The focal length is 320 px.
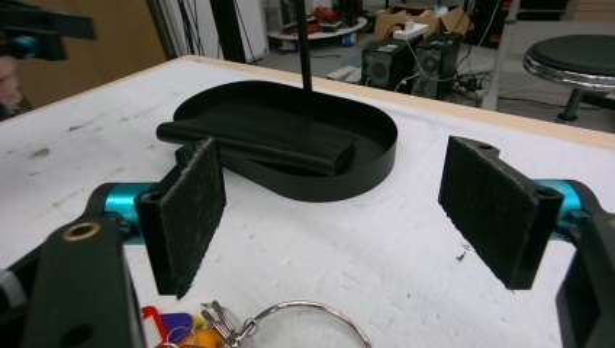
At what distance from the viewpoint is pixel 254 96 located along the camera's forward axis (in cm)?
47.6

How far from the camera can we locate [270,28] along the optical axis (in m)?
2.743

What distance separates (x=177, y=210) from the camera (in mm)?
76

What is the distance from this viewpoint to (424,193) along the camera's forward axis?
28.4 cm

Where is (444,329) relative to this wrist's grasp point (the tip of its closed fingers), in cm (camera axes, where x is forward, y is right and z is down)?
(7.6, 7.4, 8.8)

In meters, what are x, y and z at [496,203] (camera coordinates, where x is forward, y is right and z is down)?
(0.084, 0.051, 0.008)

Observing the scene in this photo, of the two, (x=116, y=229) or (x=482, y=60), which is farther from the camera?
(x=482, y=60)

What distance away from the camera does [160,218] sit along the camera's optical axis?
69mm

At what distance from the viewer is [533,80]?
1.870 meters

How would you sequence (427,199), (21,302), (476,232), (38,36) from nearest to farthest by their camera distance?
1. (21,302)
2. (476,232)
3. (427,199)
4. (38,36)

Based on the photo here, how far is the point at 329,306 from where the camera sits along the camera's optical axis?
203 mm

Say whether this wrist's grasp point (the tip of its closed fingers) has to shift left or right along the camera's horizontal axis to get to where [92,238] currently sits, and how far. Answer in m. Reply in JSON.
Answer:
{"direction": "left", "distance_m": 0.052}

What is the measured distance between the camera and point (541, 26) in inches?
54.27

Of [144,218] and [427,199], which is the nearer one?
[144,218]

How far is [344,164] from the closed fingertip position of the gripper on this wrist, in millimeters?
194

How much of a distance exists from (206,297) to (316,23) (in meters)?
2.921

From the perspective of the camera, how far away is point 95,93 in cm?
58.9

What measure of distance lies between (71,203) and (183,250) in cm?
32.4

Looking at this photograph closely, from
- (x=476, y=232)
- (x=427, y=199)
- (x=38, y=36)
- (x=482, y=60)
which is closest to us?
(x=476, y=232)

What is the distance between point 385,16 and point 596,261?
8.656 ft

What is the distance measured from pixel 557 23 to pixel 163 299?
1789 mm

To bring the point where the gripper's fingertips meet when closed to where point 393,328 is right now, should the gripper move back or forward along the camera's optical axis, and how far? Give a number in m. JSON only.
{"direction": "forward", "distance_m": 0.079}

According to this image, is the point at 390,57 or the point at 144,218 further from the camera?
the point at 390,57

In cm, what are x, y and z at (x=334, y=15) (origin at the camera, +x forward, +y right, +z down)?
(280.4, 24.1, -141.4)

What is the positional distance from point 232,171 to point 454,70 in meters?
1.763

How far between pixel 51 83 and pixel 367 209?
1.773 m

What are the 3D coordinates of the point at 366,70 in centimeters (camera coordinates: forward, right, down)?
(160.4, 30.0, -52.6)
